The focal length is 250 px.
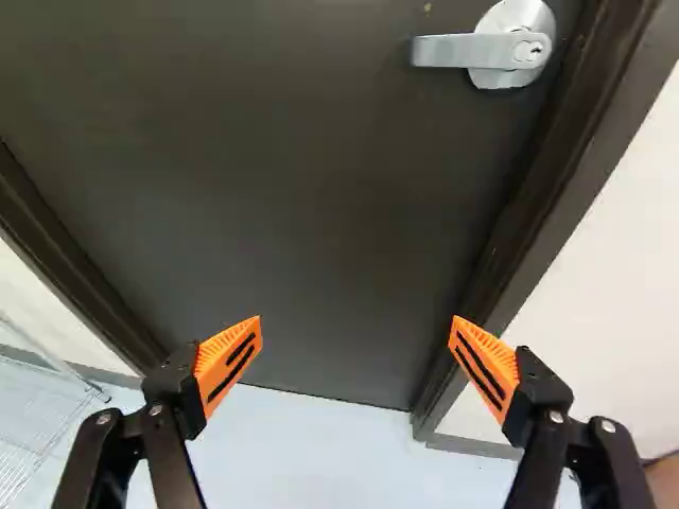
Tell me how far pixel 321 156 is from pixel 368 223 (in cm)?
12.8

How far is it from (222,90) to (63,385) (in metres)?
1.17

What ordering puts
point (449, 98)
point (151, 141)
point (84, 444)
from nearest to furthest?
point (84, 444), point (449, 98), point (151, 141)

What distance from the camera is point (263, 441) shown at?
73.6 cm

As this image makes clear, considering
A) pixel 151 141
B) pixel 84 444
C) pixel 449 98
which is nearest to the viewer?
pixel 84 444

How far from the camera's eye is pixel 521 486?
8.0cm

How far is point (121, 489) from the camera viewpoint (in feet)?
0.31

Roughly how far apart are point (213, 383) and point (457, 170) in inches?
14.55

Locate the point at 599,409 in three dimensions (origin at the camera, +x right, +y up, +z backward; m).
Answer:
(0.576, -0.328, -0.560)

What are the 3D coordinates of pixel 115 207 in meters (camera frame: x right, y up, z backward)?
(-0.454, 0.116, -0.487)

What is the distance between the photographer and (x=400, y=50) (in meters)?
0.28

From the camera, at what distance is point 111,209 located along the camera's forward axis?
492 mm

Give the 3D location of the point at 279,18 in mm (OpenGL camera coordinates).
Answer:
(-77, 279, -278)

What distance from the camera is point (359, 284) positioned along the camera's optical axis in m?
0.52

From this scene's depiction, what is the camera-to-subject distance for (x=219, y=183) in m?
0.42

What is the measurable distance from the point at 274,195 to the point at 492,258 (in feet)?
1.20

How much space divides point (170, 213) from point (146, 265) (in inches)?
7.51

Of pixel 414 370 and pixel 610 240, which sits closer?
pixel 610 240

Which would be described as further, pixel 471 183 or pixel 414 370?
pixel 414 370

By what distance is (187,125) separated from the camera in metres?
0.37

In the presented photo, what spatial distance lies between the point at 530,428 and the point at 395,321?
472 millimetres

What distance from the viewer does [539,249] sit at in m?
0.32
